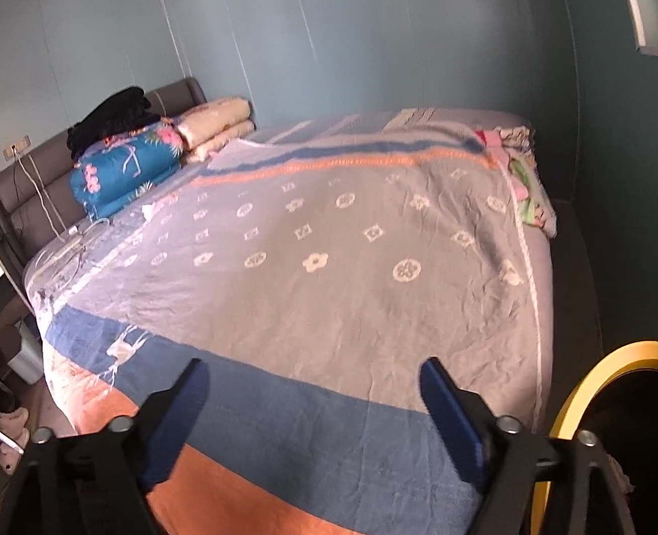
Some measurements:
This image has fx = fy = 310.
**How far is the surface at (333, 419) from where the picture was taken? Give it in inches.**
11 inches.

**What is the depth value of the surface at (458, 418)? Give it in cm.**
8 centimeters.

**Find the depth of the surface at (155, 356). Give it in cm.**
42 centimeters.

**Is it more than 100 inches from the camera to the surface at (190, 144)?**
No.

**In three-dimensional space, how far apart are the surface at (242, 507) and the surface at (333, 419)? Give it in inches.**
5 inches.

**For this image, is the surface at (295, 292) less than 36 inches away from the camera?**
Yes.

